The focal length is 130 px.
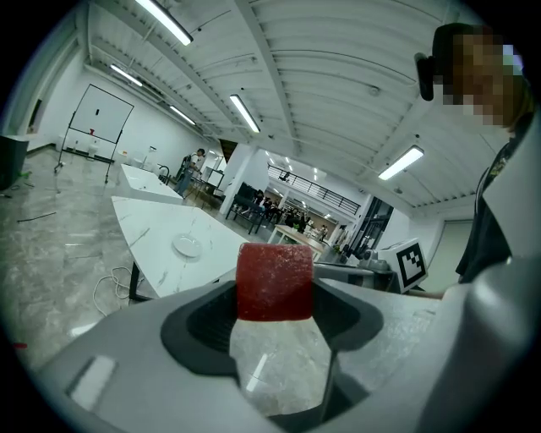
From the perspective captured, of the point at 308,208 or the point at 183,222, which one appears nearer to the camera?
the point at 183,222

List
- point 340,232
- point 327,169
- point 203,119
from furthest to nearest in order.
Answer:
1. point 340,232
2. point 203,119
3. point 327,169

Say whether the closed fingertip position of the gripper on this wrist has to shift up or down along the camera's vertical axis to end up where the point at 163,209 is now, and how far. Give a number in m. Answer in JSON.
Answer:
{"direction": "up", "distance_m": 0.103}

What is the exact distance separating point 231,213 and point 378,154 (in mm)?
4482

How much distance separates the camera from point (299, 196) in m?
5.733

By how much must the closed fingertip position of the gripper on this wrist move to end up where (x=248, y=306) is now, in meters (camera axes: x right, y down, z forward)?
(-0.028, 0.023, -0.015)

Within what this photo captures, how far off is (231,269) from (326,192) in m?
6.160

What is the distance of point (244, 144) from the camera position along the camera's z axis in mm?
4429

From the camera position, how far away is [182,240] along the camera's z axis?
19.51 inches

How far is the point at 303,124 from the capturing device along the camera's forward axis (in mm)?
2360

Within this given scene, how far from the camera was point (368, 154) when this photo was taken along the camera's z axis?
2120mm

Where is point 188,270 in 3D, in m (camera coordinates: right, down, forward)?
(-0.286, 0.183, 0.376)

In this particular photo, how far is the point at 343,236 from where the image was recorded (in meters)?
6.386

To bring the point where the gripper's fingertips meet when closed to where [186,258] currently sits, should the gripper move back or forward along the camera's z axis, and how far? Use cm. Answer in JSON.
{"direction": "forward", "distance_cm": 31.1}

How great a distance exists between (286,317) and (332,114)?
2671 millimetres

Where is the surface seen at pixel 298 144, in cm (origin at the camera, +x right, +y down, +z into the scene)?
(75.1, -205.3, 325.6)

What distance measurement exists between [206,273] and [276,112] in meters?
3.256

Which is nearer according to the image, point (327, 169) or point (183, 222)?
point (183, 222)

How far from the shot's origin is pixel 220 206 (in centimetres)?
459.3

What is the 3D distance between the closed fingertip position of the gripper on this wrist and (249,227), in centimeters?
419.0

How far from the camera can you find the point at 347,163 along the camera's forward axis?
296.4 cm

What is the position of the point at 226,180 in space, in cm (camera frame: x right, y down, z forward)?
(-181.4, -145.0, 477.3)

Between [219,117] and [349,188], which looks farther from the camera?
[349,188]

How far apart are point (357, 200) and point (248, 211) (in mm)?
5342

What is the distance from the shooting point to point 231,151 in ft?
17.628

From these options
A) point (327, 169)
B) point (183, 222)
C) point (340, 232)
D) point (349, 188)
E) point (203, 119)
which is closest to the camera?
point (183, 222)

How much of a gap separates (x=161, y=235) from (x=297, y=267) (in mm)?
604
